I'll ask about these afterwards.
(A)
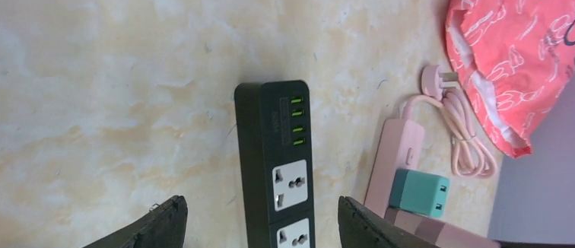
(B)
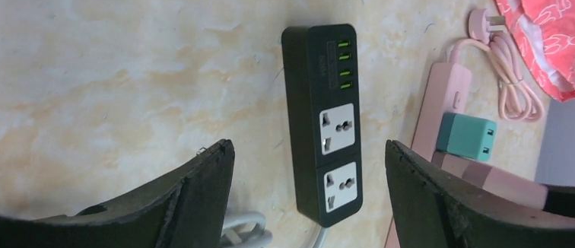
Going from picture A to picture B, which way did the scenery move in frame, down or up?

up

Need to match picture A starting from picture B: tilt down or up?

up

